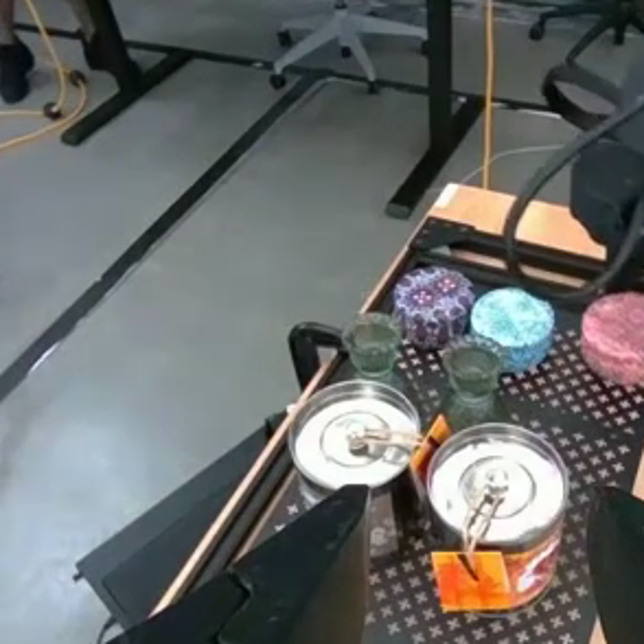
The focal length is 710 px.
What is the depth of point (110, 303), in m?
2.056
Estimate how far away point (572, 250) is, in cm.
83.8
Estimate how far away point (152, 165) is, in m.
2.531
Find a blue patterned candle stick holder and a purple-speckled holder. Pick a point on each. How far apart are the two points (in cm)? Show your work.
Blue patterned candle stick holder: at (515, 318), depth ~ 52.8 cm
Purple-speckled holder: at (432, 294), depth ~ 54.6 cm
Gap across the image ~ 6.5 cm
Depth gap = 54.6 - 52.8 = 1.8 cm
Straight-line distance = sqrt(gap across the image**2 + depth gap**2) = sqrt(6.5**2 + 1.8**2) = 6.7 cm
